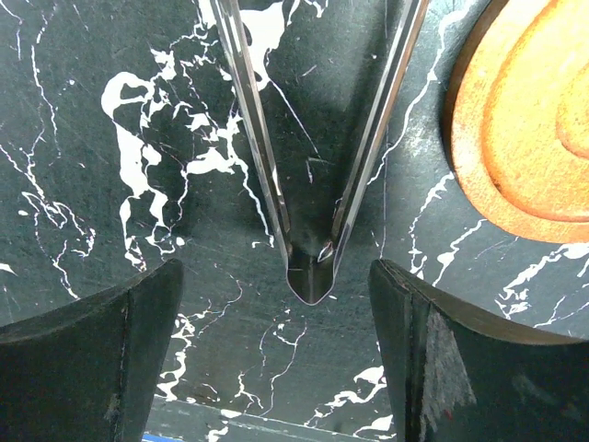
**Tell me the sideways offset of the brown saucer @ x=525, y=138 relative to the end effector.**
It's 8.7 cm right.

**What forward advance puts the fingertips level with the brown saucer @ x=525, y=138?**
Estimated 1.6 cm.

